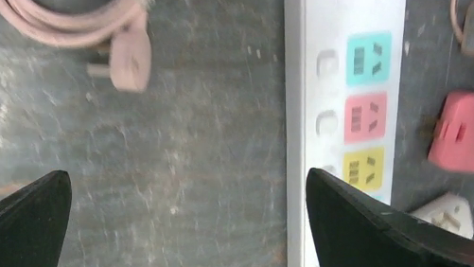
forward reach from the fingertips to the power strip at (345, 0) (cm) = 15
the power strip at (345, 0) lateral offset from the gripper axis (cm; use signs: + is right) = 10
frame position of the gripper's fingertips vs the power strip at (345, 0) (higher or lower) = lower
